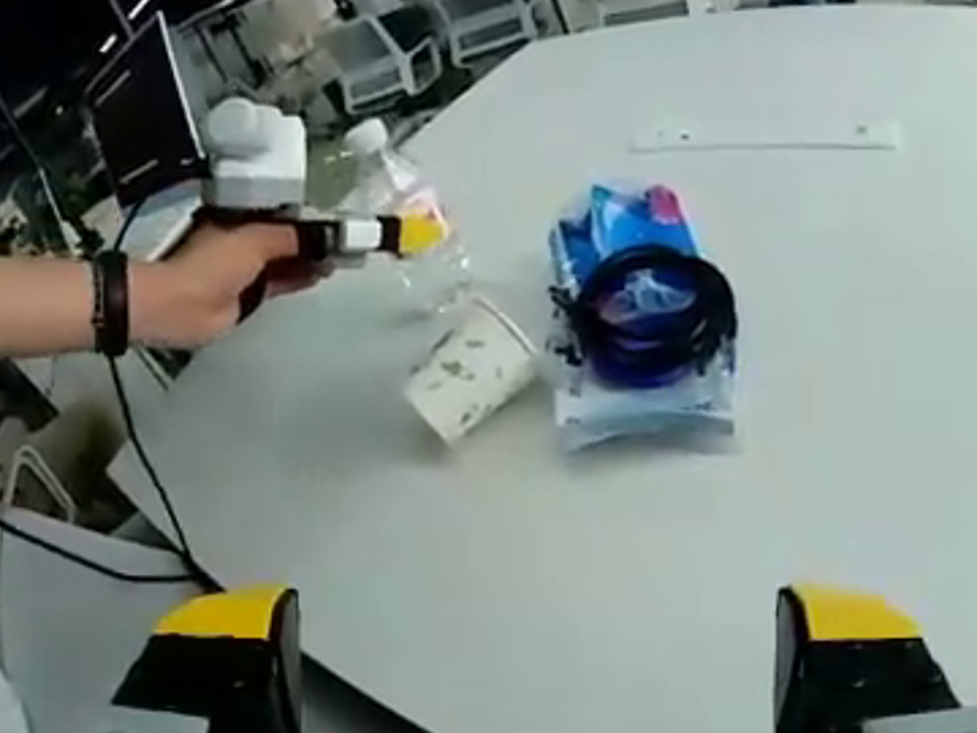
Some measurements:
Starting at the bottle at (x=389, y=180) in the picture, which direction, left or right, leads horizontally to the blue soft packet at (x=598, y=408)? Answer: right
To set a cup at the far right of the pair in the image, next to which object should it go, the blue soft packet at (x=598, y=408) or the bottle at (x=389, y=180)? Answer: the blue soft packet
